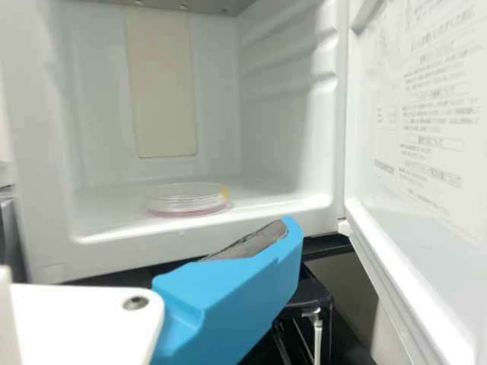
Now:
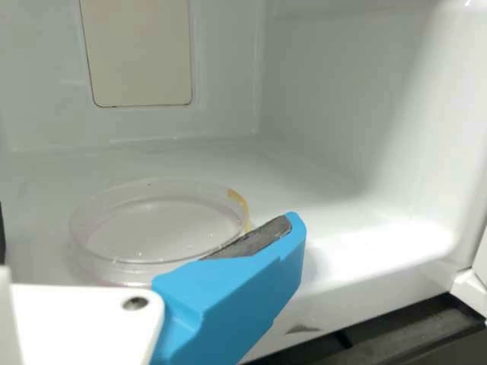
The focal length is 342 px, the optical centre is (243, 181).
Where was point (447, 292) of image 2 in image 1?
[336, 231]
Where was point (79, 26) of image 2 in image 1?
[131, 112]
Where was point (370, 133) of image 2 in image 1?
[294, 156]
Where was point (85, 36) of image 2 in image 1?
[134, 118]
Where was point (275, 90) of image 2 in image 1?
[248, 142]
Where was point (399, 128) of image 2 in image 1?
[304, 150]
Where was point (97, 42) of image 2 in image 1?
[140, 120]
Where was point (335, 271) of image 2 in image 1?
[268, 213]
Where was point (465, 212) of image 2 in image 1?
[332, 184]
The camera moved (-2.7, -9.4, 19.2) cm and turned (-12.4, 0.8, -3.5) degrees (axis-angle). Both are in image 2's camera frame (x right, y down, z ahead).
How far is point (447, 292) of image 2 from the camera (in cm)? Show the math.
Match in image 1: (336, 231)
Lens distortion: small
Corrected for the turn = (336, 231) rotated by (12.4, -0.8, 3.5) degrees = (329, 162)
Parallax in y = 162 - 292 = -130 px
Pixels from centre = 162 - 181 = -19 px
Depth = (focal length * move down - pixels from centre * move ahead) / parallax = (342 * (-9.4) - (-19) * 19.2) / (-130) = (-3214.8 - (-364.8)) / (-130) = -2850 / (-130) = 21.9 cm
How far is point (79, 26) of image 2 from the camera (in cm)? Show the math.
Match in image 1: (131, 112)
Lens distortion: small
Corrected for the turn = (131, 112) rotated by (12.4, -0.8, 3.5) degrees = (124, 22)
Parallax in x = 124 - 79 = 45 px
Pixels from centre = 124 - 243 = -119 px
Depth = (focal length * move right - pixels from centre * move ahead) / parallax = (342 * (-2.7) - (-119) * 19.2) / 45 = (-923.4 - (-2284.8)) / 45 = 1361.4 / 45 = 30.3 cm
